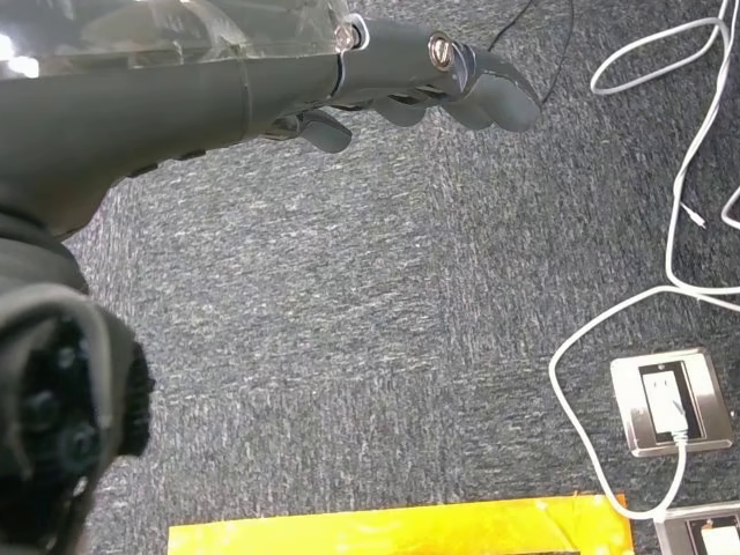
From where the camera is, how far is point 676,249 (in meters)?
0.65

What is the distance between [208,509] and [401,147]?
642mm

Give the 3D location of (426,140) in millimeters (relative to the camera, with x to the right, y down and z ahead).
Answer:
(94, -227, 819)

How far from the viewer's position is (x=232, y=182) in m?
0.92

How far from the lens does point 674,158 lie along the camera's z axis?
68.3 centimetres

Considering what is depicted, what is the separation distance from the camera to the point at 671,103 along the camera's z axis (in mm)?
706

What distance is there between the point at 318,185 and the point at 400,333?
0.30 metres

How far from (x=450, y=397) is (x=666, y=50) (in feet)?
2.07

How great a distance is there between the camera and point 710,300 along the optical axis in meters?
0.62

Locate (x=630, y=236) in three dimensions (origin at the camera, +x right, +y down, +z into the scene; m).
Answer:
(0.370, -0.058, 0.675)

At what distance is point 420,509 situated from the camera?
2.221 feet

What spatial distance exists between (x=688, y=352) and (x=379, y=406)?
42.6 cm

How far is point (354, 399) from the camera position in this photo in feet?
2.45

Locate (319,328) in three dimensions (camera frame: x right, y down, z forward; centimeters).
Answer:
(-7.7, 8.0, 79.3)

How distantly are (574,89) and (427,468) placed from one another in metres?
0.62

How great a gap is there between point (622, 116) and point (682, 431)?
0.46 m

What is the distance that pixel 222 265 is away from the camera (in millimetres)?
883

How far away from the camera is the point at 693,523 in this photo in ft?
1.84
